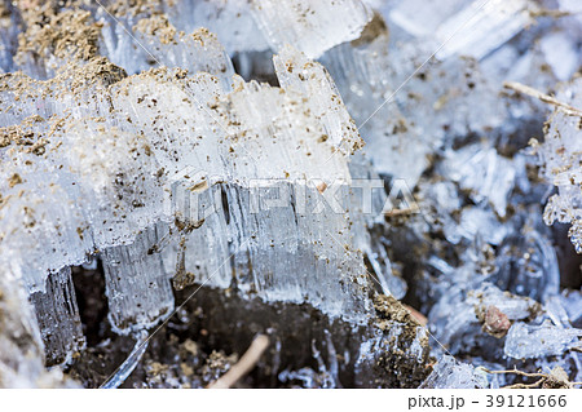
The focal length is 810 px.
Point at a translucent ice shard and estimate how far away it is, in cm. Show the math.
Location: (136, 284)
Edges: (136, 331), (137, 235)
Size in pixels = √((137 - 136)² + (331 - 235)²) = 96 px
Actual size ≈ 2.4 cm
Distance from the camera = focal length × actual size / size in pixels = 810 × 2.4 / 96 = 20.2 cm
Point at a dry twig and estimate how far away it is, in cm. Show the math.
Location: (242, 364)
Edges: (219, 388), (268, 339)
Size in pixels = √((268 - 219)² + (388 - 339)²) = 69 px
Actual size ≈ 1.9 cm
Distance from the camera = focal length × actual size / size in pixels = 810 × 1.9 / 69 = 22.3 cm
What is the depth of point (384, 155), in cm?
24.0
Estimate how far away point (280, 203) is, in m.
0.193
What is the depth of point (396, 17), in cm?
26.8
